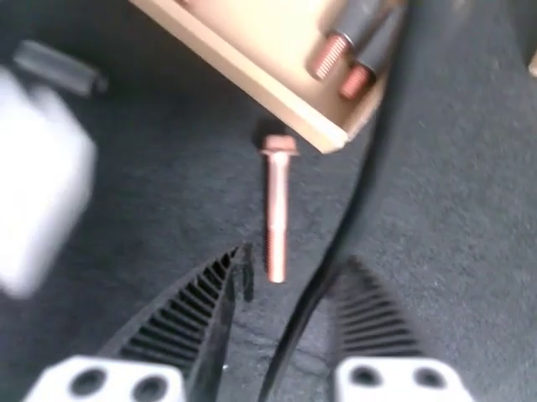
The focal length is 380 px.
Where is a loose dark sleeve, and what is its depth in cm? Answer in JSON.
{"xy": [59, 68], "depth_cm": 19.2}
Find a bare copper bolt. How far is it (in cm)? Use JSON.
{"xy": [275, 209], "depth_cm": 19.1}
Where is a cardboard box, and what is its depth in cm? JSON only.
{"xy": [268, 79], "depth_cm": 17.2}
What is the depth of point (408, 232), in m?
0.208
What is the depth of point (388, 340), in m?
0.084
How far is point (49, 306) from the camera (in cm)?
19.5
